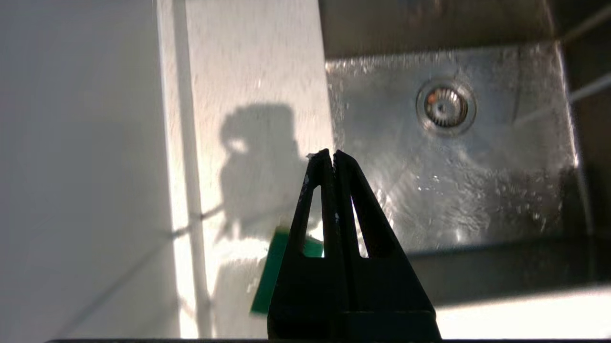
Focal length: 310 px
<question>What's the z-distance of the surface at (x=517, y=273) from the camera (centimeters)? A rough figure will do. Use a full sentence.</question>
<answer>The camera is separated from the surface at (x=517, y=273) by 42 centimeters.</answer>
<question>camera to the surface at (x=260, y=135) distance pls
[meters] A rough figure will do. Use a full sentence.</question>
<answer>From where the picture was taken, the surface at (x=260, y=135) is about 0.35 meters away.</answer>
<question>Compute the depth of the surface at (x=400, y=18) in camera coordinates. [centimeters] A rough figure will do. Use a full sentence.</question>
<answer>From the viewpoint of this photo, the surface at (x=400, y=18) is 47 centimeters away.</answer>
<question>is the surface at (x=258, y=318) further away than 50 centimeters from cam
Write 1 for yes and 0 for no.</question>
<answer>0</answer>
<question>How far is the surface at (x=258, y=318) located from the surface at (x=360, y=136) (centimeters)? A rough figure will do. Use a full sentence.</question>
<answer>The estimated distance from the surface at (x=360, y=136) to the surface at (x=258, y=318) is 39 centimeters.</answer>
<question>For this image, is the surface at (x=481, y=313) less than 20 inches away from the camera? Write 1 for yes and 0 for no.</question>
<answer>1</answer>
